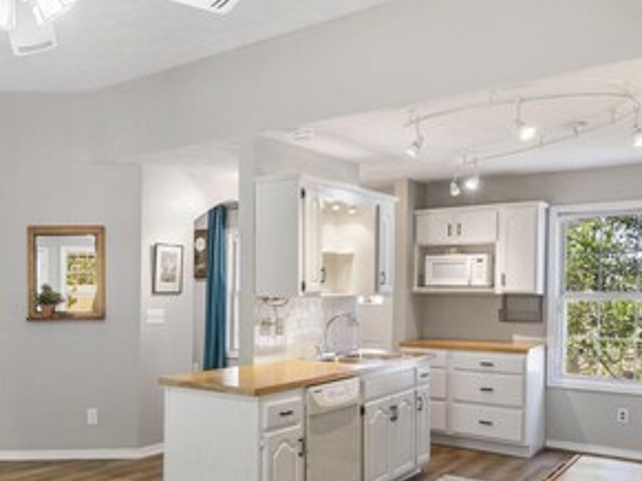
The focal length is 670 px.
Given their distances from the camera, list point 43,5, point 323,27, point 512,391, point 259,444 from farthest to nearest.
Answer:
point 512,391, point 323,27, point 259,444, point 43,5

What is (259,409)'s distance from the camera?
3231 mm

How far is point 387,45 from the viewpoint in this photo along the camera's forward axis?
13.0 ft

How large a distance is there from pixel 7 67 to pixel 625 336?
556 cm

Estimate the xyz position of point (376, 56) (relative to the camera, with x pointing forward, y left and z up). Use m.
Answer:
(4.00, -0.26, 1.01)

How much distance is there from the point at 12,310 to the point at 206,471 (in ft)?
8.19

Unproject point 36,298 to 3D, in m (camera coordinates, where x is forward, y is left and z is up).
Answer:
(4.97, 2.26, -0.46)

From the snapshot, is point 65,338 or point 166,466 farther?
point 65,338

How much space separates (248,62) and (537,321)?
3753mm

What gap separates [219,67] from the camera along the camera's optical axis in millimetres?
4594

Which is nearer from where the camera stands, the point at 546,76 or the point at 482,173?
the point at 546,76

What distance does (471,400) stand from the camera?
6162mm

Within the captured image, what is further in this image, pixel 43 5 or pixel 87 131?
pixel 87 131

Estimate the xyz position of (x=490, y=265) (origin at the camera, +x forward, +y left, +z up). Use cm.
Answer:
(661, -147, -26)

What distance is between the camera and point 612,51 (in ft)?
11.4

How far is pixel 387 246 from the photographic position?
217 inches

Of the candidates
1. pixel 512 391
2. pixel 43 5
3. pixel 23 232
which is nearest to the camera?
pixel 43 5

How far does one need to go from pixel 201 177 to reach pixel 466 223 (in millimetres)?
2535

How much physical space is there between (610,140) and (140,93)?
3.39 meters

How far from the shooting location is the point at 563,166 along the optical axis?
6443 mm

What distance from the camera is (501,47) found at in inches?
145

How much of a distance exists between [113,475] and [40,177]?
241cm

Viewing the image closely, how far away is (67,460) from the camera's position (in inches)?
193
